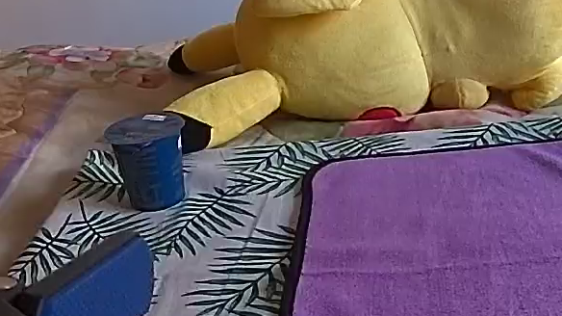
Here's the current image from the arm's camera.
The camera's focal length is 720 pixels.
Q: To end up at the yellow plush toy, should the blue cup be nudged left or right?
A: right
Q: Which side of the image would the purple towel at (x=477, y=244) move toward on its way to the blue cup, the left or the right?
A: left
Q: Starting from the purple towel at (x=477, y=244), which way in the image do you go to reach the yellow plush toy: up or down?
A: up
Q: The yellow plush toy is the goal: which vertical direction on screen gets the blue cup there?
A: up
